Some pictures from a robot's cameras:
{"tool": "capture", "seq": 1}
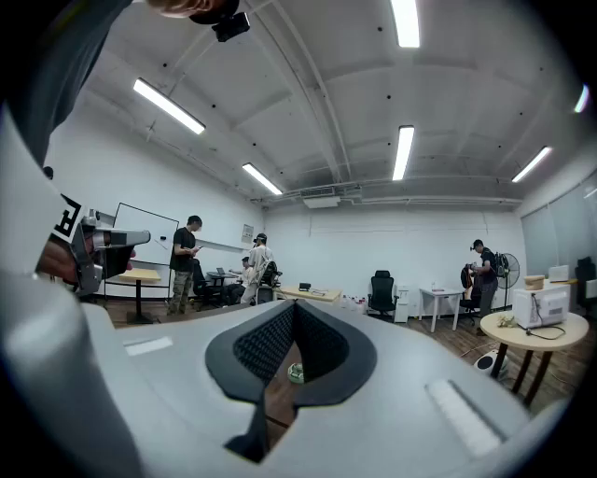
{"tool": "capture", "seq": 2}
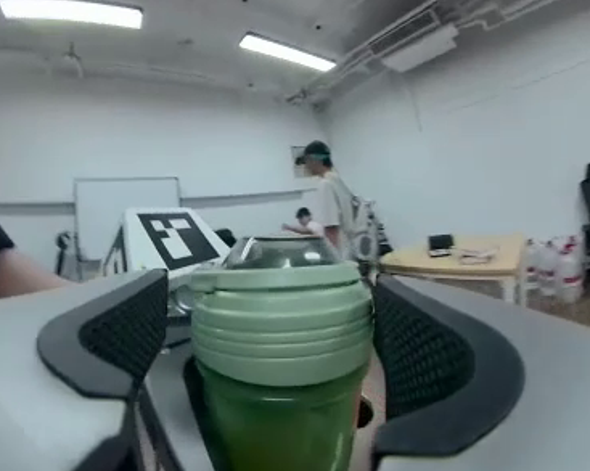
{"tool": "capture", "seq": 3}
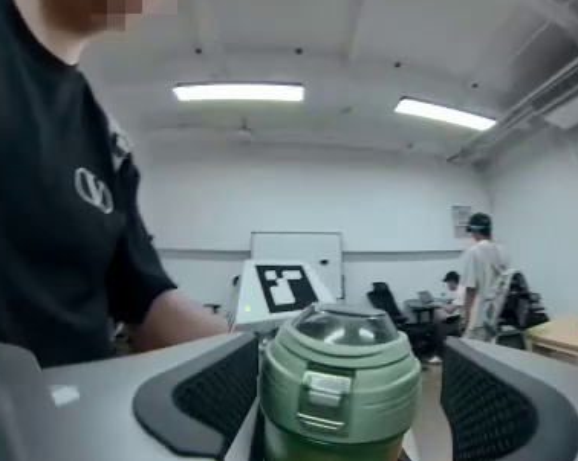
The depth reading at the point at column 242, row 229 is 11.2 ft.
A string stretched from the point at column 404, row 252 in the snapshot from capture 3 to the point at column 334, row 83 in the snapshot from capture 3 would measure 8.7 ft.
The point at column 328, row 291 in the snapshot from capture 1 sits 7.8 ft from the camera.
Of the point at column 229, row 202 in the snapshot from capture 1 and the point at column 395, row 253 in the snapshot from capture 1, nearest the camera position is the point at column 395, row 253 in the snapshot from capture 1.
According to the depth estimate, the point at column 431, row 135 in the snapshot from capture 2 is 9.7 ft from the camera.
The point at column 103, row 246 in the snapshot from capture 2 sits 7.8 ft from the camera.
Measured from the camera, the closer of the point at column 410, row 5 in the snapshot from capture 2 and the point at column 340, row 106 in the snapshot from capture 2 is the point at column 410, row 5 in the snapshot from capture 2.
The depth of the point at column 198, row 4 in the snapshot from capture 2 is 5.4 ft.
